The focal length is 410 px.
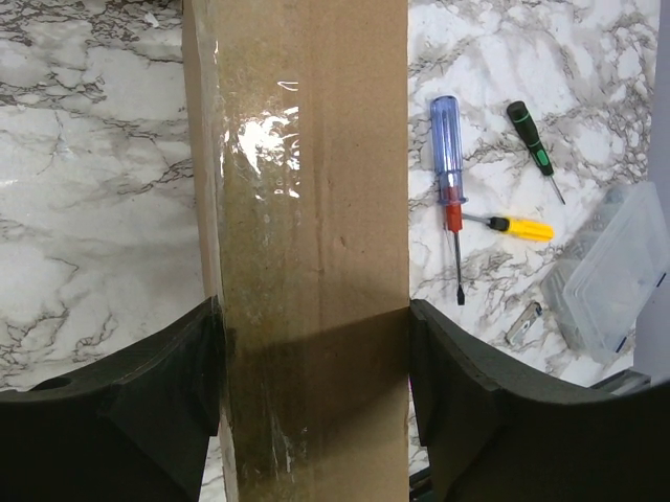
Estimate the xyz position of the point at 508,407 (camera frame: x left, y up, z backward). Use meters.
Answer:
(-0.025, -0.023, -0.061)

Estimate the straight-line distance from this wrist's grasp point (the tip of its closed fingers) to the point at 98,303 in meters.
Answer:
0.180

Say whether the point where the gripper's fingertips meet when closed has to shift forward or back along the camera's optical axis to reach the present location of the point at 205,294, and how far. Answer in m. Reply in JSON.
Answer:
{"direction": "forward", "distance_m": 0.114}

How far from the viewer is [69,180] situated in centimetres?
24.0

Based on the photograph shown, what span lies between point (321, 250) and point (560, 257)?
0.464m

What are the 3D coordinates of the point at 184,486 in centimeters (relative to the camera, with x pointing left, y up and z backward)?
(3.7, -5.5, -9.7)

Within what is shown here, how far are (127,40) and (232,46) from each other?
0.604 ft

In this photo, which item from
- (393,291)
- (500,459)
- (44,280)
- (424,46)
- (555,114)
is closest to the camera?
(500,459)

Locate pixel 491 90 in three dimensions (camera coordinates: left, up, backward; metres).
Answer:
(-0.152, 0.165, -0.406)

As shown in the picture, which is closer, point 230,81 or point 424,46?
point 230,81

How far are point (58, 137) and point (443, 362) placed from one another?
9.87 inches

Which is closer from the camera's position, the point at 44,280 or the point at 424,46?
the point at 44,280

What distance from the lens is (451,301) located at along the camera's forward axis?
41.3 cm

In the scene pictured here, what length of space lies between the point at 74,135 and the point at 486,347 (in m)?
0.255

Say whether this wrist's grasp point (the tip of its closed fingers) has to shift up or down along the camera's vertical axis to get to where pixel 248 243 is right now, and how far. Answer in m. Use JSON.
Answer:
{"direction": "up", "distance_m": 0.022}

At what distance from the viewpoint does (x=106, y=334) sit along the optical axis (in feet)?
0.853

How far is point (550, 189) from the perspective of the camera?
0.474 meters

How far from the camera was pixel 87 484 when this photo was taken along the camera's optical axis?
2.54 inches

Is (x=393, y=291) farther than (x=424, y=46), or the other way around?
(x=424, y=46)

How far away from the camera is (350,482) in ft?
0.447

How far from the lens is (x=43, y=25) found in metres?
0.226

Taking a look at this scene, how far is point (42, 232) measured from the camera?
0.236m

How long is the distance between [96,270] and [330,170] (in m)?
0.200

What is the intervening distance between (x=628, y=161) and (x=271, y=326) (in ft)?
2.037

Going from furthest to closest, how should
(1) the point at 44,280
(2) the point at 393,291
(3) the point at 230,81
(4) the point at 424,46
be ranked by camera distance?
(4) the point at 424,46
(1) the point at 44,280
(2) the point at 393,291
(3) the point at 230,81

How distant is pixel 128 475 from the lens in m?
0.073

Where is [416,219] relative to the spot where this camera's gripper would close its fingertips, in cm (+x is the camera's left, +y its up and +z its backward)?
(-7.8, 5.3, -22.8)
